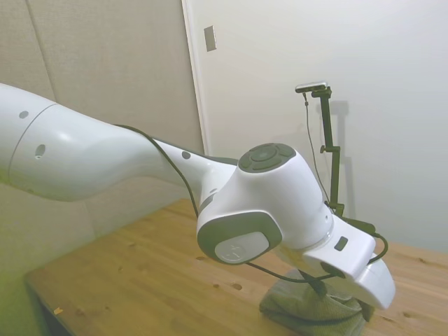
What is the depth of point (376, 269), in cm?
34.5
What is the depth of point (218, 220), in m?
0.339
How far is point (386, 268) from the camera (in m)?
0.351
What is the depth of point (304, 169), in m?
0.328
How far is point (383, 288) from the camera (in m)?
0.346
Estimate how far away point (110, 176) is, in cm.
33.7
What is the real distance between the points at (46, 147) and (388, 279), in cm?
43.3
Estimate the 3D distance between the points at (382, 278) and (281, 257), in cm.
18.4
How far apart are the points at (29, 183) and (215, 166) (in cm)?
24.4
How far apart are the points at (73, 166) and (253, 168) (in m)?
0.197
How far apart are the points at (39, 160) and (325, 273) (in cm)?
40.2
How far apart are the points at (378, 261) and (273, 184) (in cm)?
17.6
